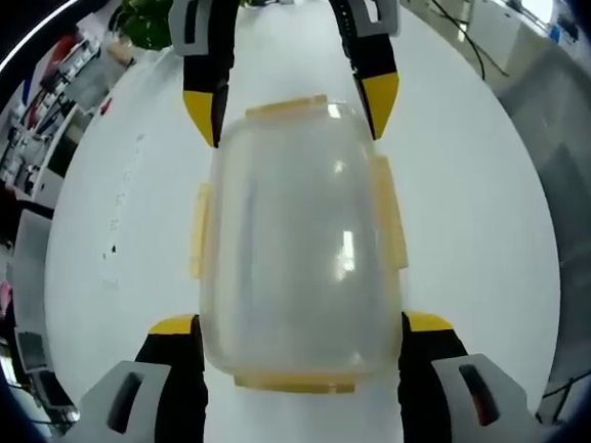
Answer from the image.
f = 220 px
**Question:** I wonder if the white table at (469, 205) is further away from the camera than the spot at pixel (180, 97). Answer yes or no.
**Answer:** No.

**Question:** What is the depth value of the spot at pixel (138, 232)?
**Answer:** It's 24.0 centimetres away.

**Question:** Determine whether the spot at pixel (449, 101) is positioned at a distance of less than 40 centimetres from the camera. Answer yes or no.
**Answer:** Yes.

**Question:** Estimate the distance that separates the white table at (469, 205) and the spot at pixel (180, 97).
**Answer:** Close to 47.0 centimetres.

